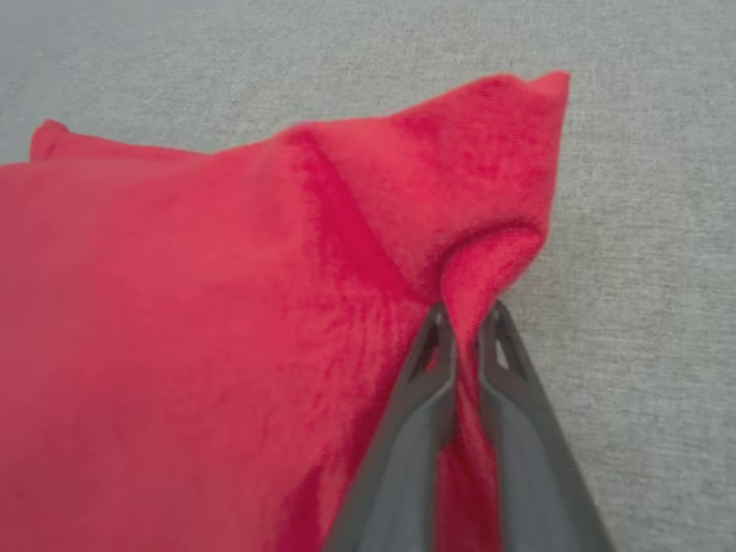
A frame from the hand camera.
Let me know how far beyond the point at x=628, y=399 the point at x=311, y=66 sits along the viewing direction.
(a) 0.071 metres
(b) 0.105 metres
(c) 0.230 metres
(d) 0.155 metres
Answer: (b)
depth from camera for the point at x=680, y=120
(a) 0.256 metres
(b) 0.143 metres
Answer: (b)
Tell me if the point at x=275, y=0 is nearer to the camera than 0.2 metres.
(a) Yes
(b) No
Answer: (b)
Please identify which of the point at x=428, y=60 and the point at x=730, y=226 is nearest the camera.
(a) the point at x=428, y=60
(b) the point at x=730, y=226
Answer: (b)
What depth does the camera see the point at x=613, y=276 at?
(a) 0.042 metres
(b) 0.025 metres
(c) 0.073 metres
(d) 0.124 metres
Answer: (d)
